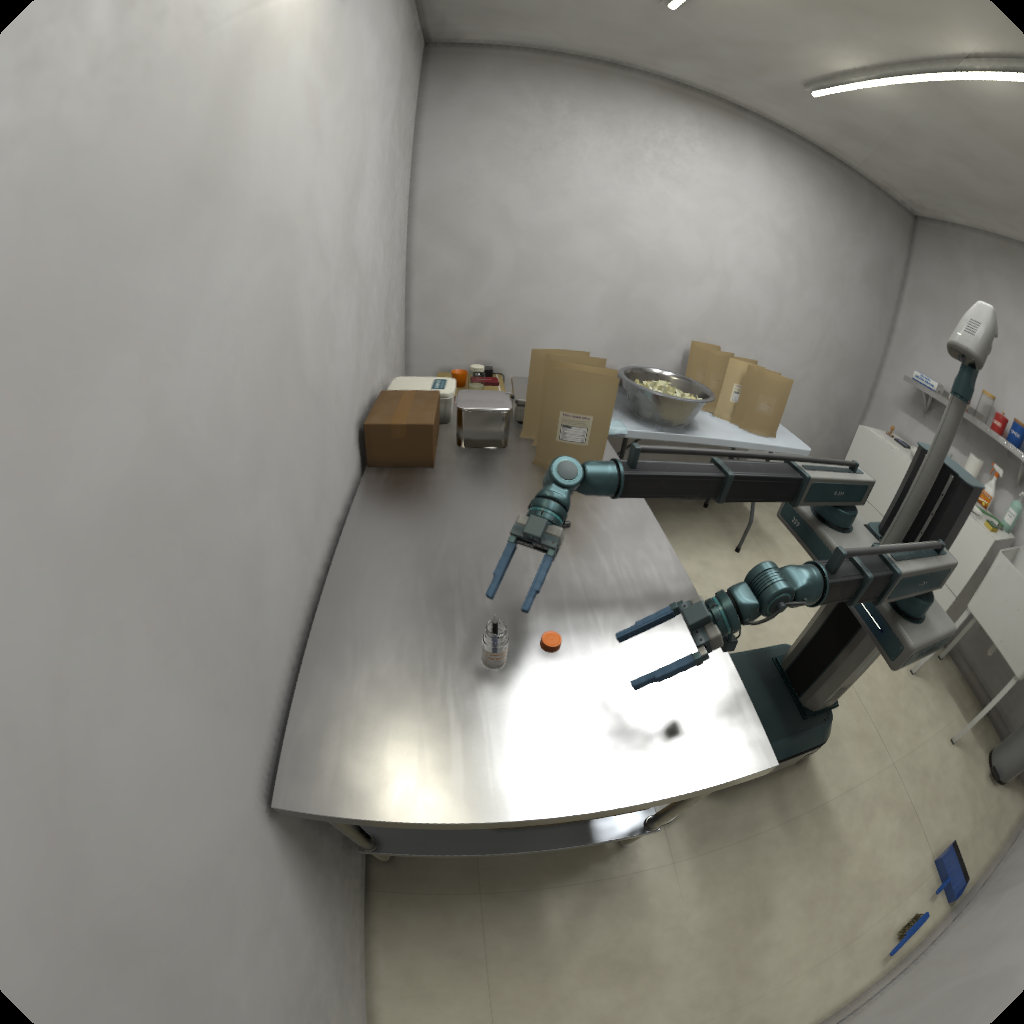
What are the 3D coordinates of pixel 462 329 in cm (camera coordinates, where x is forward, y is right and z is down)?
(194.5, -24.4, -90.1)

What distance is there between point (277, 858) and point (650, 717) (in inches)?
26.13

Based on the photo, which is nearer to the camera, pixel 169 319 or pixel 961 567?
pixel 169 319

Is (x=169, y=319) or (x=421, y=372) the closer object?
(x=169, y=319)

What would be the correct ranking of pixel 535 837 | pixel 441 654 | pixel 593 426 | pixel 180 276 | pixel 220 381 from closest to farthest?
pixel 180 276, pixel 220 381, pixel 441 654, pixel 535 837, pixel 593 426

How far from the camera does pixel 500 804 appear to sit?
502mm

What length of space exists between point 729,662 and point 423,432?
0.968m

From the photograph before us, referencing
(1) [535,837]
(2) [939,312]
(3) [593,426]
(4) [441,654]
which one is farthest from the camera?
(2) [939,312]

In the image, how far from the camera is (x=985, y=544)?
112.1cm

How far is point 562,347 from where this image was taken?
2.045m

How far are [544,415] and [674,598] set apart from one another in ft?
2.063

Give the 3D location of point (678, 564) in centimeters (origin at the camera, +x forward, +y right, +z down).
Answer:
(97.0, 40.6, 12.8)

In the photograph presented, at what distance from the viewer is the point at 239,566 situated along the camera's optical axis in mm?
483

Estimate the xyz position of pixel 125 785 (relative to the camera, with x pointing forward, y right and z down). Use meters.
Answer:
(0.197, -0.332, 0.235)

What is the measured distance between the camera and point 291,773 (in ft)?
1.605

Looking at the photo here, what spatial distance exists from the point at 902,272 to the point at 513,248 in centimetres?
279.6

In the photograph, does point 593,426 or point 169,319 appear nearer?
point 169,319

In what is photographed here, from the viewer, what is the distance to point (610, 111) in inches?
51.72

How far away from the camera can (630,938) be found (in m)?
0.731

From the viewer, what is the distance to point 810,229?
64.29 inches

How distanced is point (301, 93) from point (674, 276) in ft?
6.418

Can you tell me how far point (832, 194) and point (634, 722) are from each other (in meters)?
2.942

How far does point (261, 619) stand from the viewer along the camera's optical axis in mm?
541
